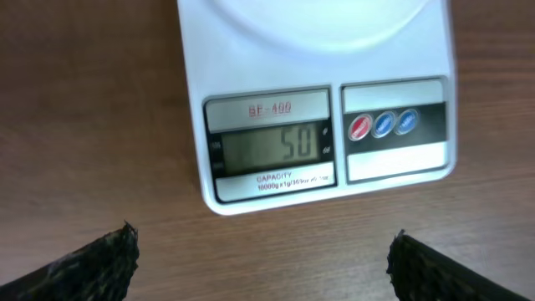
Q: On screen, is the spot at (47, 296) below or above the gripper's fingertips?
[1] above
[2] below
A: 2
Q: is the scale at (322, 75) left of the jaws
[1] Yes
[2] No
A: 2
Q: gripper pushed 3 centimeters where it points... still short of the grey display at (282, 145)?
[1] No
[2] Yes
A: 2
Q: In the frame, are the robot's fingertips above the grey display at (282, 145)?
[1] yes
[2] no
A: 2
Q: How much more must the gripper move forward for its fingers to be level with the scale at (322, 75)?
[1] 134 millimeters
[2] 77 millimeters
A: 2
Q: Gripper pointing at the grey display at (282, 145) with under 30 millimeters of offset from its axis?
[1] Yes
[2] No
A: 1
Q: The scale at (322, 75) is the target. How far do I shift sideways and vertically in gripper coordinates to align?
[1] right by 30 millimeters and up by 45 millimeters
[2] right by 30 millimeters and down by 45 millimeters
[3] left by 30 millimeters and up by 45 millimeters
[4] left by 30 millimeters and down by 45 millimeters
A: 1
